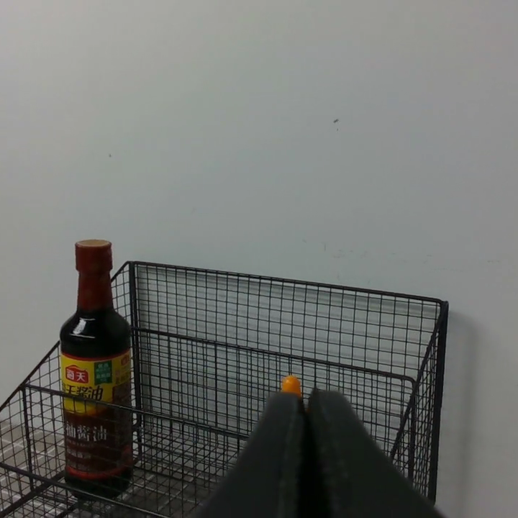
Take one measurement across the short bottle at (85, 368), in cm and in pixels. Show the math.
Actual span: about 6.8 cm
Endpoints: (60, 369), (131, 368)
Apparent span = sqrt((131 - 60)^2 + (369 - 368)^2) = 71 px
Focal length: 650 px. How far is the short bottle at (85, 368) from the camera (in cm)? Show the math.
Distance from the camera = focal length * actual span / apparent span = 650 * 6.8 / 71 = 62.3 cm
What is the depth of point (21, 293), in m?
0.830
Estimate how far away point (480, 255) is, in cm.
59.5
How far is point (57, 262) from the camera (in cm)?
79.5
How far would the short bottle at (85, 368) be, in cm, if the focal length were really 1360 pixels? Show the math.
Distance from the camera = focal length * actual span / apparent span = 1360 * 6.8 / 71 = 130.3 cm
